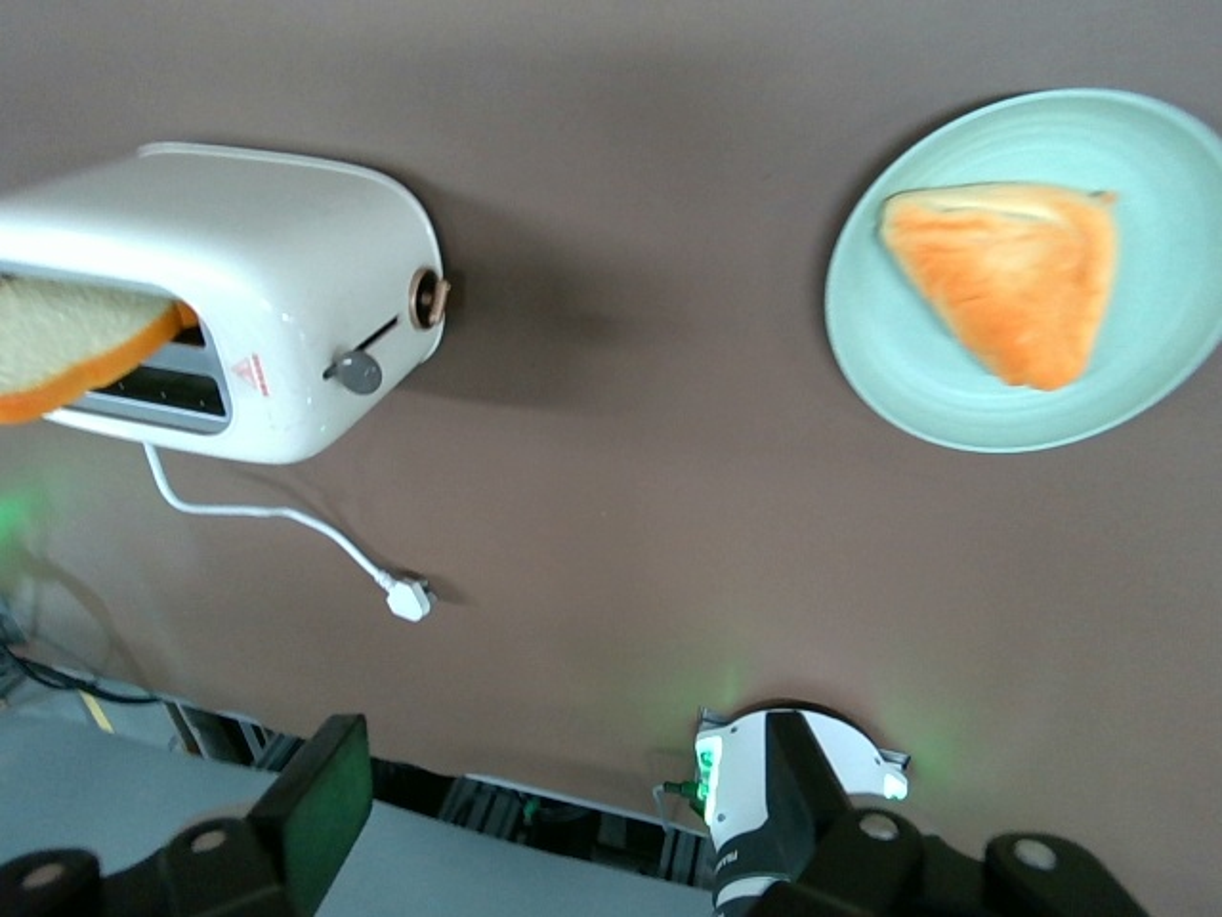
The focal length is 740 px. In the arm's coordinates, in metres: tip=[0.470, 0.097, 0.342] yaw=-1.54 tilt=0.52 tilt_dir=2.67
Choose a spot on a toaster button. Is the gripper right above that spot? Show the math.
Toaster button: at (434, 295)
Going straight down, the gripper lands at: (757, 239)
Error right in the picture ~ -0.193 m
Error up in the picture ~ -0.035 m
Picture right, in the arm's axes = (cos(yaw), sin(yaw)) = (cos(-1.54), sin(-1.54)) = (0.031, -1.000)
Picture up, in the arm's axes = (-sin(yaw), cos(yaw)) = (1.000, 0.031)
Move = error right * picture right + error up * picture up = -0.193 * (0.031, -1.000) + (-0.035) * (1.000, 0.031) = (-0.041, 0.192) m
Target = tip + move = (0.470, 0.097) + (-0.041, 0.192) = (0.429, 0.289) m
Distance to move = sqrt((-0.041)**2 + 0.192**2) = 0.196 m
Lined up (within 0.02 m)? 0.196 >= 0.02, so no
